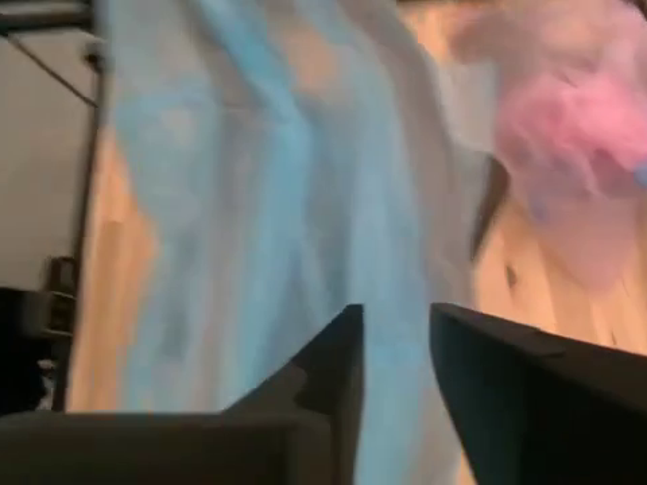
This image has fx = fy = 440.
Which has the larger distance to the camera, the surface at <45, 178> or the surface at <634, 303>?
I think the surface at <45, 178>.
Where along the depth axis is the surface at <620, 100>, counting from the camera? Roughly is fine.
The camera is 40 cm from the surface at <620, 100>.
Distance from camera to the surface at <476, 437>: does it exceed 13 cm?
No.
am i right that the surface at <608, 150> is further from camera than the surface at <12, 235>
No.
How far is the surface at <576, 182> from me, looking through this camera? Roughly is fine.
It's 42 cm away.
